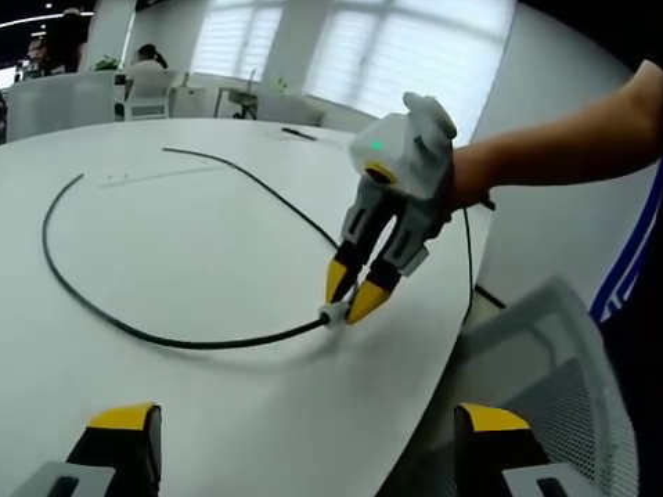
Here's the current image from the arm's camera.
Input: Is pixel (327, 93) more than 1100mm from where the picture was taken?
Output: Yes.
Input: Next: pixel (154, 328) or pixel (283, 60), which is closer to the camera?
Output: Pixel (154, 328).
Input: Please tell me the depth of pixel (327, 139) as seen from the camera.
Output: 1487mm.
Input: How far is pixel (237, 476) from where the picture was taken?
Output: 145mm.
